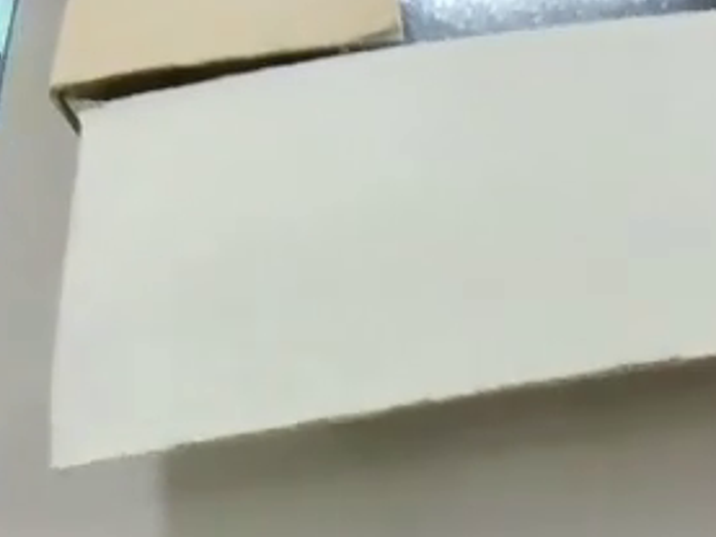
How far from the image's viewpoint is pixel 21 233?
0.409 metres

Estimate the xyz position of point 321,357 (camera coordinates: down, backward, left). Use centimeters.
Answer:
(2.2, -23.2, 0.9)

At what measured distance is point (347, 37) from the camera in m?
0.297

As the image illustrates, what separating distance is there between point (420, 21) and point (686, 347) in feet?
0.577

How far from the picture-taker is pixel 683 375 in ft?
1.075

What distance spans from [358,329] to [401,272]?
0.020 metres

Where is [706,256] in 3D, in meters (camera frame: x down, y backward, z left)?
(-0.005, -0.229, -0.091)

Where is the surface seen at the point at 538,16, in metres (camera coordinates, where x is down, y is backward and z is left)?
(-0.096, -0.336, -0.066)

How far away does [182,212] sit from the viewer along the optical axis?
268mm

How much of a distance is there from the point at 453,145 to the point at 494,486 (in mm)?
127

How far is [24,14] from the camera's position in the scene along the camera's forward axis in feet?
1.597

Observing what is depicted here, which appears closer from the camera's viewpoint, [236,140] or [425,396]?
[425,396]

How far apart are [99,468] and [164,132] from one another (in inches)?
5.45

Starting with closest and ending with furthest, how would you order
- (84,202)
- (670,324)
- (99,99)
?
(670,324) < (84,202) < (99,99)

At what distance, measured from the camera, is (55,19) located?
0.479 m

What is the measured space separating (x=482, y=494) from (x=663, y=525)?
2.58 inches

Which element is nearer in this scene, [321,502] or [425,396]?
[425,396]

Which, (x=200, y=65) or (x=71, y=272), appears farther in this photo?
(x=200, y=65)

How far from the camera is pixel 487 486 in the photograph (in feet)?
1.045

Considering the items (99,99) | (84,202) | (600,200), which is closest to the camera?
(600,200)

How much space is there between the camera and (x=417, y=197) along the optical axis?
25.6 cm

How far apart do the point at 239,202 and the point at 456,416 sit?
12.2cm

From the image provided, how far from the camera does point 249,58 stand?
298mm
